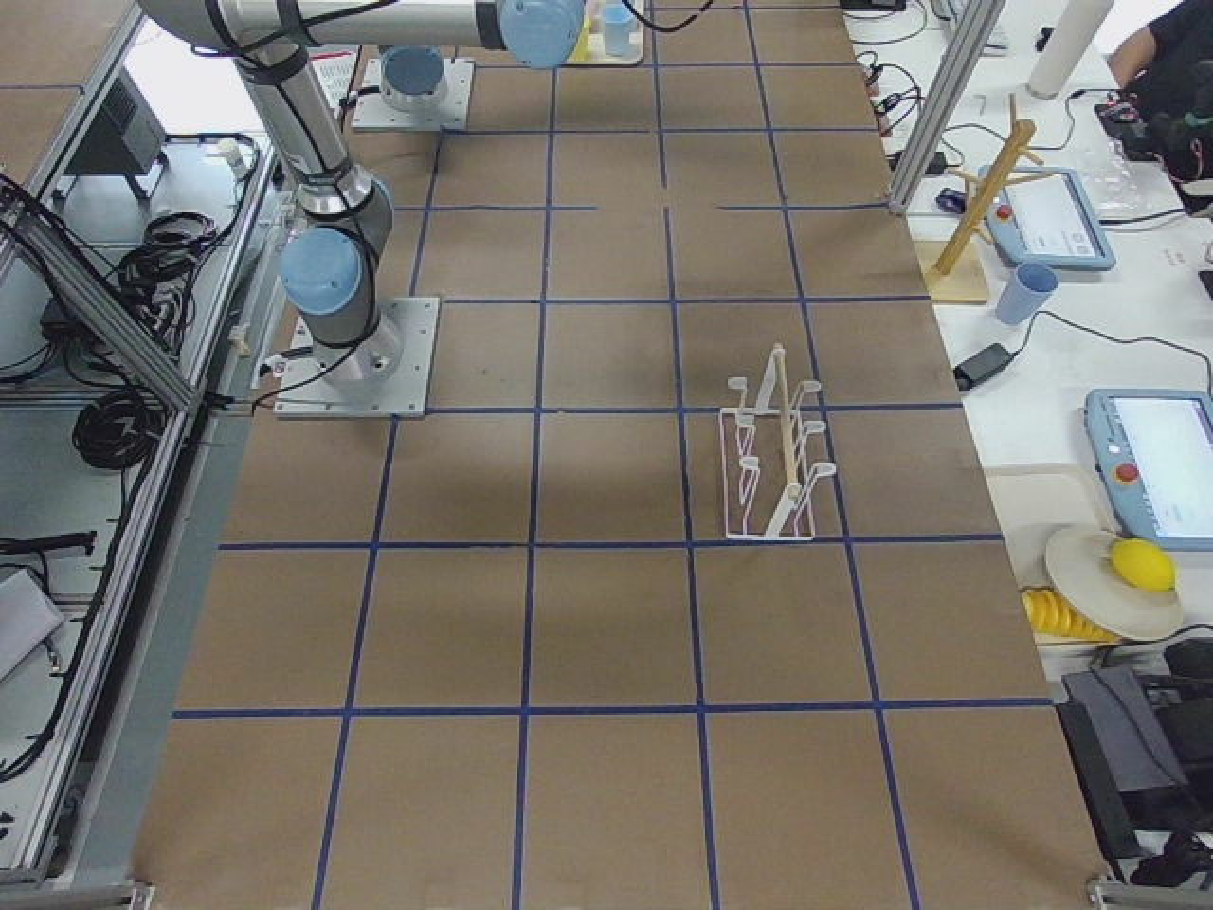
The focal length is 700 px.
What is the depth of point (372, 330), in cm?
112.7
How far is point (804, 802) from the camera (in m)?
0.888
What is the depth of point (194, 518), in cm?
196.9
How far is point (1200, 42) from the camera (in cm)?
175.4
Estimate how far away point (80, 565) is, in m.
1.744
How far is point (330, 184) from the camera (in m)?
1.033
